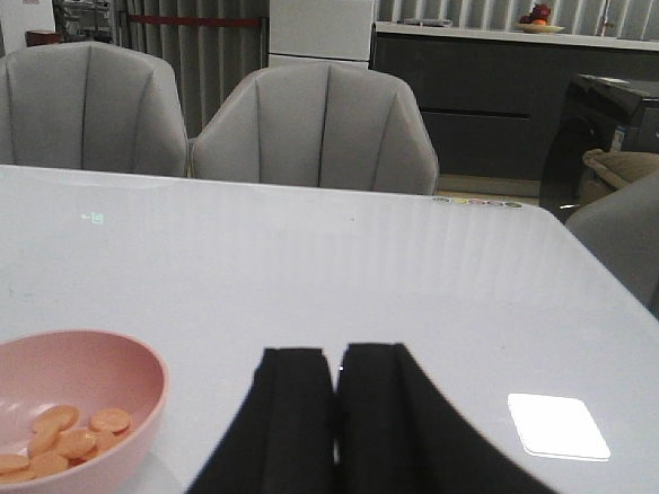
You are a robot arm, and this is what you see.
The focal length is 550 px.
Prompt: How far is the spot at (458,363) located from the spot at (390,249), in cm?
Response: Measured point to point, the spot at (458,363) and the spot at (390,249) are 23.2 cm apart.

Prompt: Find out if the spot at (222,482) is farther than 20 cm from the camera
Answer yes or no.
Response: no

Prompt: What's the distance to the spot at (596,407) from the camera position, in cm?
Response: Looking through the camera, the spot at (596,407) is about 43.1 cm away.

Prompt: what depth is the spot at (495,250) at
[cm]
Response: The spot at (495,250) has a depth from the camera of 69.7 cm.

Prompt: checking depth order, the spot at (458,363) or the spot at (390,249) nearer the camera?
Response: Weighing the spot at (458,363) against the spot at (390,249) for camera distance, the nearer is the spot at (458,363).

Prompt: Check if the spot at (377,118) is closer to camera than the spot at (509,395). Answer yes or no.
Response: no

